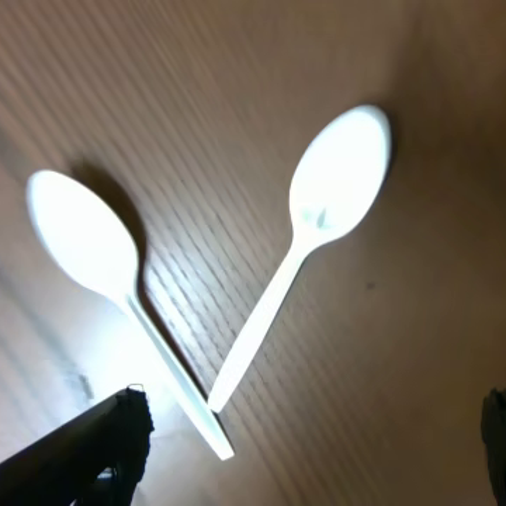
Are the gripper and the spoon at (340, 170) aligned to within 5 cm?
Yep.

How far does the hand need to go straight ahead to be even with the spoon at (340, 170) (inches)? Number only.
5.0

